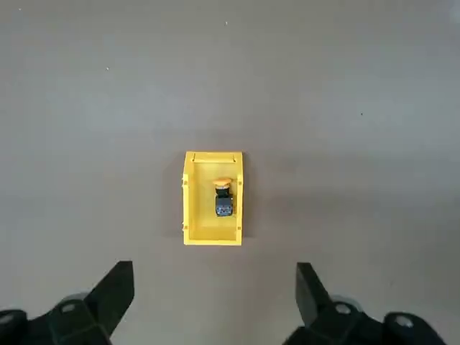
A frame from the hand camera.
I need the width of the yellow box at x=205, y=229. [cm] Tell me briefly.
The breadth of the yellow box at x=205, y=229 is about 11.3 centimetres.
Where along the depth axis is the yellow box at x=205, y=229, counting from the camera in cm? Tell me briefly.
From where the picture was taken, the yellow box at x=205, y=229 is about 60.5 centimetres away.
Tell me how long the yellow box at x=205, y=229 is, end to end. [cm] Tell me briefly.
The estimate for the length of the yellow box at x=205, y=229 is 18.3 centimetres.
